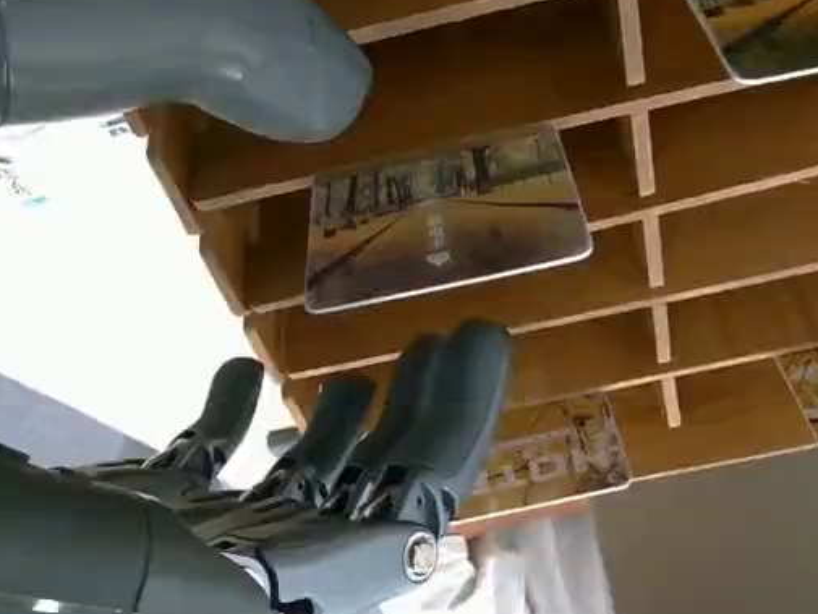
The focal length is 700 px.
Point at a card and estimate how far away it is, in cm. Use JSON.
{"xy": [444, 216], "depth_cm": 13.7}
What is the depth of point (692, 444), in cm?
20.1
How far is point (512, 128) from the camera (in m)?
0.145
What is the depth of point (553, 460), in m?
0.178
